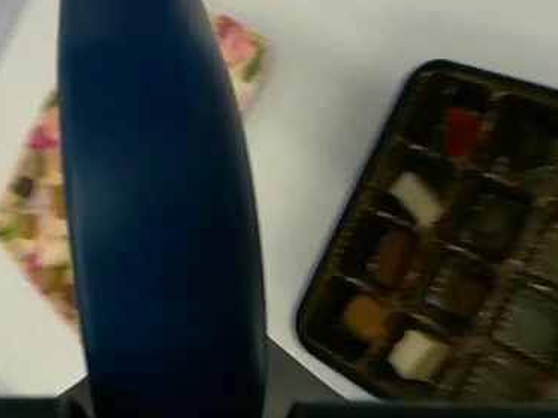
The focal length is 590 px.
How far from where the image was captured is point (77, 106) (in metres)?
0.06

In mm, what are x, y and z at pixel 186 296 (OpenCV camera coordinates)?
(-9, 9, 59)

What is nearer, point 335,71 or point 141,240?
point 141,240

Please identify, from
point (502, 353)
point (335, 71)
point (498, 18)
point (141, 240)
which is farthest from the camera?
point (335, 71)

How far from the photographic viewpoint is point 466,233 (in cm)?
35.2

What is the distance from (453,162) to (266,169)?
151 mm

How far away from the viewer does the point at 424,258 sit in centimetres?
34.9

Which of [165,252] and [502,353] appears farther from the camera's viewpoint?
[502,353]

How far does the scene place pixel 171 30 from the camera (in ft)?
0.21

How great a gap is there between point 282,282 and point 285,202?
5.8cm

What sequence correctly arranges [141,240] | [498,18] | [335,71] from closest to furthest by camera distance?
1. [141,240]
2. [498,18]
3. [335,71]

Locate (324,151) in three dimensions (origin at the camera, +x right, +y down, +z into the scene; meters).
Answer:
(0.031, -0.040, 0.424)

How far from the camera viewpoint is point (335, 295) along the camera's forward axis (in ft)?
1.19

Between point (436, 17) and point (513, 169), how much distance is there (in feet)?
0.40

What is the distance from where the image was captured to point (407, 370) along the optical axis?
34.2 cm

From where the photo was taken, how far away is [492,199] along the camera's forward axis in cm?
34.6

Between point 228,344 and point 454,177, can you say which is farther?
point 454,177

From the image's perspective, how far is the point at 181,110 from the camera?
0.06m

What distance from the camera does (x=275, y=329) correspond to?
1.385 ft

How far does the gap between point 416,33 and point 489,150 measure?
11.0 centimetres

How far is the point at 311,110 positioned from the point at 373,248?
120mm

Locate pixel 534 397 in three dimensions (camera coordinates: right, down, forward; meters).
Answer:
(0.135, 0.100, 0.325)
